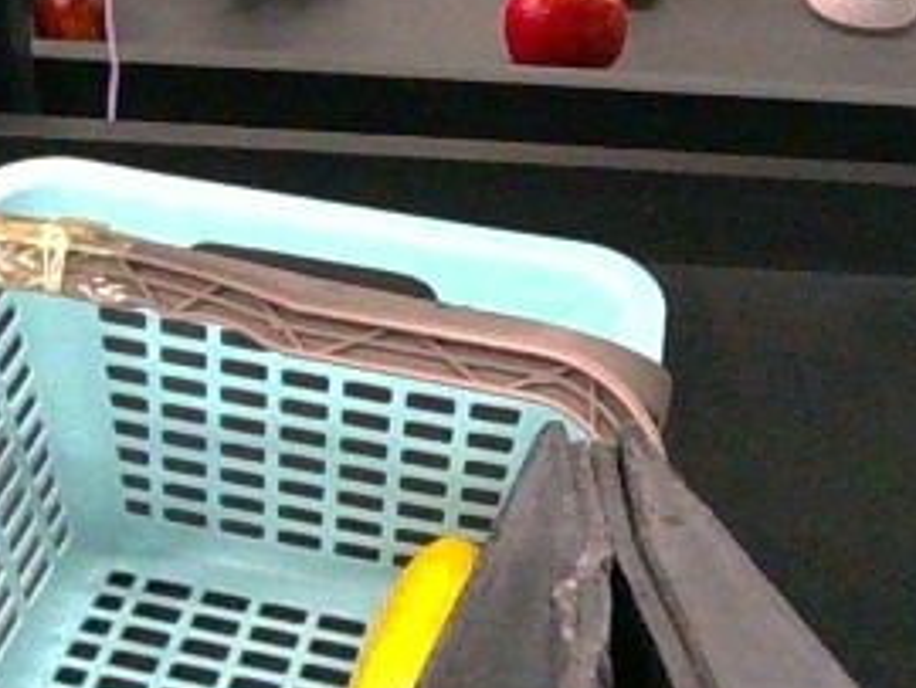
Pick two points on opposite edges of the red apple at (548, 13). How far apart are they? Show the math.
True size ≈ 9.2 cm
Endpoints: (507, 13), (625, 13)
Apparent size = 625 - 507 = 118 px
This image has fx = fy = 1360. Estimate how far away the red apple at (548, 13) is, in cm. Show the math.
Distance = focal length × true size / apparent size = 1360 × 9.2 / 118 = 106.0 cm
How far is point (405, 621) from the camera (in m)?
0.56
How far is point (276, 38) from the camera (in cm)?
112.2
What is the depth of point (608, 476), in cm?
9.1
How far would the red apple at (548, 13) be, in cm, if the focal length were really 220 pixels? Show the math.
Distance = focal length × true size / apparent size = 220 × 9.2 / 118 = 17.2 cm
